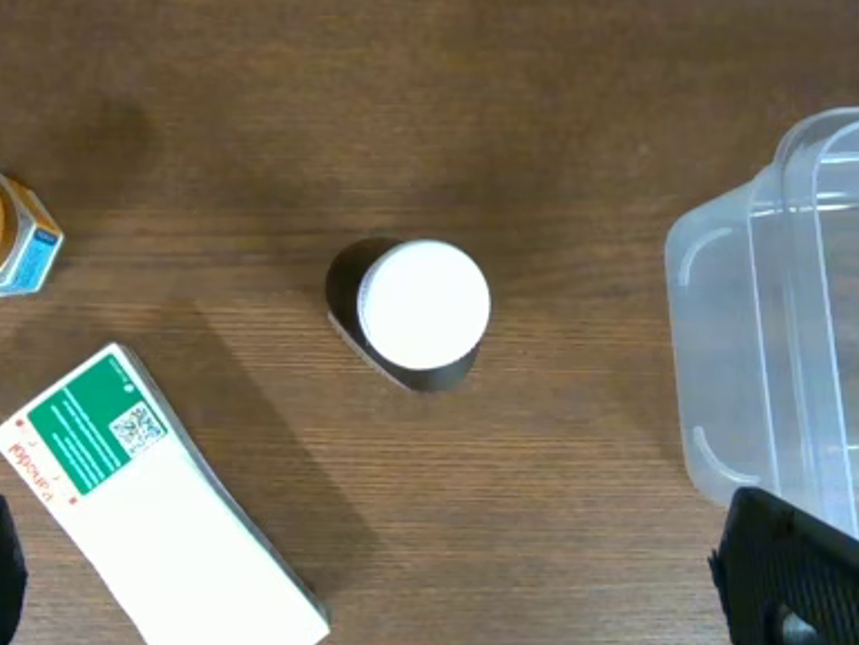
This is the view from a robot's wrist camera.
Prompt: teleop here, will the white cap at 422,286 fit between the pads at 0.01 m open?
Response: no

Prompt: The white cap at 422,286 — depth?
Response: 16.4 cm

